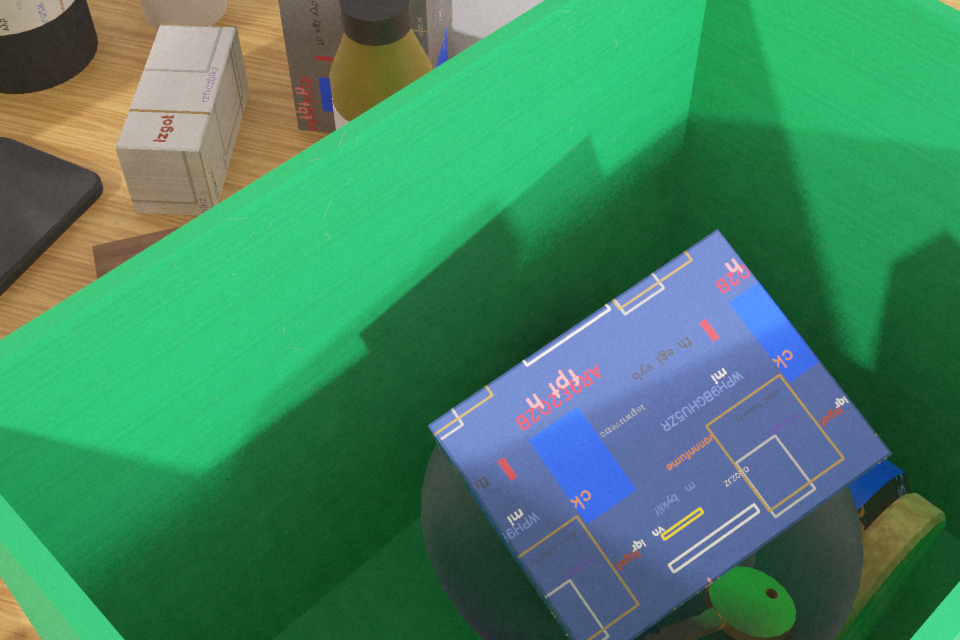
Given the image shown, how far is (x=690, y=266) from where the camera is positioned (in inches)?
13.77

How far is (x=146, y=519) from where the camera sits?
369 millimetres

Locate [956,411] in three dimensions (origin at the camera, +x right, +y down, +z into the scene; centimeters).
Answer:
(17.8, 3.4, 46.1)

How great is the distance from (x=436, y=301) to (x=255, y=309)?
0.282 feet

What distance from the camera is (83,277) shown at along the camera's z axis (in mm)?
599

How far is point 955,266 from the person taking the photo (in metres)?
0.421

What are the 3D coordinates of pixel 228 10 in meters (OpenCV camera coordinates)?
(-0.149, -0.183, 0.731)

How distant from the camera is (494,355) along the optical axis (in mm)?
476

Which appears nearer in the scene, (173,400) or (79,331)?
(79,331)

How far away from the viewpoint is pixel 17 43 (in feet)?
2.164

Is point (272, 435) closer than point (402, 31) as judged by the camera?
Yes

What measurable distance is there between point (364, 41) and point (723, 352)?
0.820 feet

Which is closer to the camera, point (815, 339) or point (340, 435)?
point (340, 435)

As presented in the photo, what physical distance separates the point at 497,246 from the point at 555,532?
12.8 centimetres

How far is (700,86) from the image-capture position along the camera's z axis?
464 mm

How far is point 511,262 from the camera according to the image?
44.3 centimetres

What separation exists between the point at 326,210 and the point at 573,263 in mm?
155
